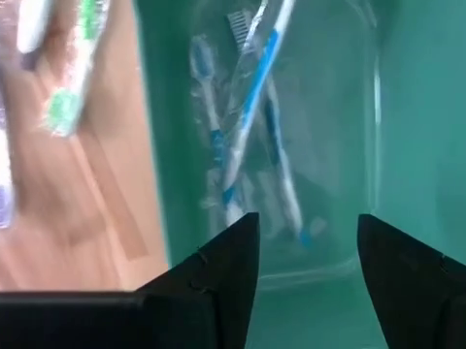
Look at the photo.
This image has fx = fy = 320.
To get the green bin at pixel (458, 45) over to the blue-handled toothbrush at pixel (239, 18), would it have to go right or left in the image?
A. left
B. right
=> A
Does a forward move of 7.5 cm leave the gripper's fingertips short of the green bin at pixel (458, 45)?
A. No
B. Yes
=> B
